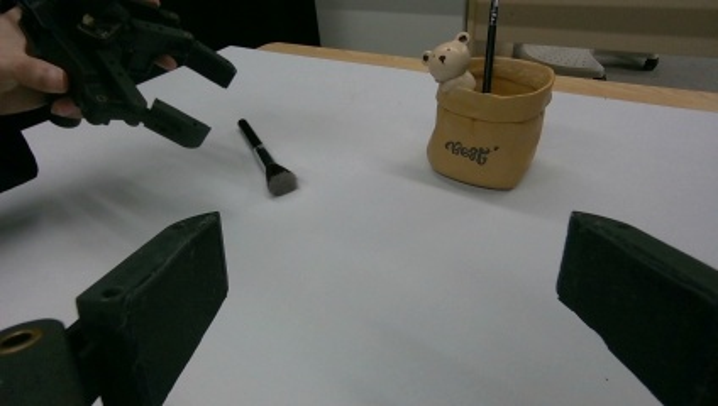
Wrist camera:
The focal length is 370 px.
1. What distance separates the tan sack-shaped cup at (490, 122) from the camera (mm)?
~244 millimetres
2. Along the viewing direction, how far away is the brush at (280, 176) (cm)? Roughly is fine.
~30 centimetres
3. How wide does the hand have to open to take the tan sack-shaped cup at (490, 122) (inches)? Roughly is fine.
~3 inches
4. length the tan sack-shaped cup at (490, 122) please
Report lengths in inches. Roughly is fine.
~4 inches
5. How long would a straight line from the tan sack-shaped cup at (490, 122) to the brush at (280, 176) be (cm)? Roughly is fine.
~16 centimetres
